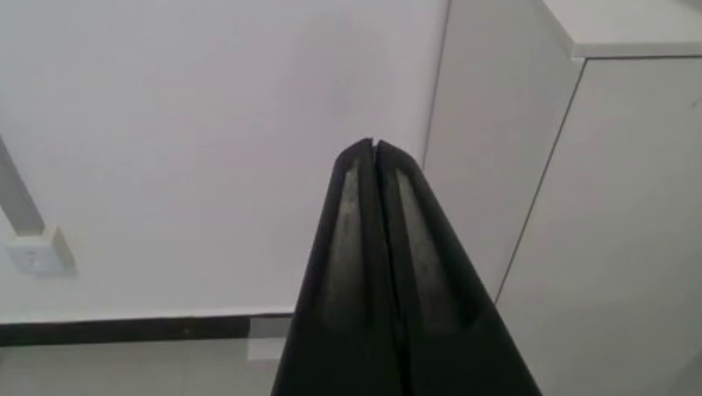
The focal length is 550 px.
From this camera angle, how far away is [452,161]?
0.641 meters

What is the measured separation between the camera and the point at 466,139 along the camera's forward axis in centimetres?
58.7

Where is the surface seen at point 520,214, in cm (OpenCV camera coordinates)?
(13.5, 1.2, 45.3)

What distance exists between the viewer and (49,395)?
100.0 cm

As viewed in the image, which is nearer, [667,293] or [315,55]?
[667,293]

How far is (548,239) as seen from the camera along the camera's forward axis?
455 millimetres

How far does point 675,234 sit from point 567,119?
0.184 m

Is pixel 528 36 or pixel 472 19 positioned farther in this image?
pixel 472 19

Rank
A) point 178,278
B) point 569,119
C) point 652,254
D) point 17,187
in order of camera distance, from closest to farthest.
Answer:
point 569,119, point 652,254, point 17,187, point 178,278

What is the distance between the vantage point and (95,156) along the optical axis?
0.749 metres

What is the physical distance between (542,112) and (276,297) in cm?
71.3

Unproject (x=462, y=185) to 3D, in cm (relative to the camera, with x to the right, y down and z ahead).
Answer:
(11.8, -1.4, 60.1)

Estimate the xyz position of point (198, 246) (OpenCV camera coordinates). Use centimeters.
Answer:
(-25.0, 7.8, 90.2)

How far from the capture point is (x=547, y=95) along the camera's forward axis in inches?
15.41

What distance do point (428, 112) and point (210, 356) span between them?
644mm

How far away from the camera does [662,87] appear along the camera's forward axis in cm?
35.7

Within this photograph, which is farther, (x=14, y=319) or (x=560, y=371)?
(x=14, y=319)

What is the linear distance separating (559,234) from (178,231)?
0.607 meters

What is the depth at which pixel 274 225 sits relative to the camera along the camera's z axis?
87.7cm

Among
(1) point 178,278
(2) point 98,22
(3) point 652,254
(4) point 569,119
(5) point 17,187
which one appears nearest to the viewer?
(4) point 569,119

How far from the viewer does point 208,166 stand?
30.62 inches

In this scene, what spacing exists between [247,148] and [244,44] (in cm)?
15.9

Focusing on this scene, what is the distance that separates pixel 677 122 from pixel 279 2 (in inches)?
16.40
